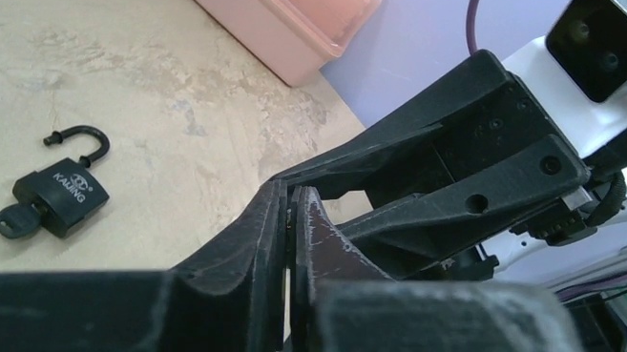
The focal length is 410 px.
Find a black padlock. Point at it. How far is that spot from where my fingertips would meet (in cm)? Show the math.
Where the fingertips would meet: at (291, 194), depth ≈ 14.8 cm
Black padlock: at (58, 194), depth ≈ 32.9 cm
Ahead = object depth - fingertip depth = 32.9 - 14.8 = 18.1 cm
Right of the fingertips ≈ -19.8 cm
Down from the fingertips ≈ 3.0 cm
Distance = sqrt(ahead^2 + right^2 + down^2) = sqrt(18.1^2 + (-19.8)^2 + 3.0^2) = 27.0 cm
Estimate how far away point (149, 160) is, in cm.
43.5
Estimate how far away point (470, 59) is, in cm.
19.1
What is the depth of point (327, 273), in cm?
7.3
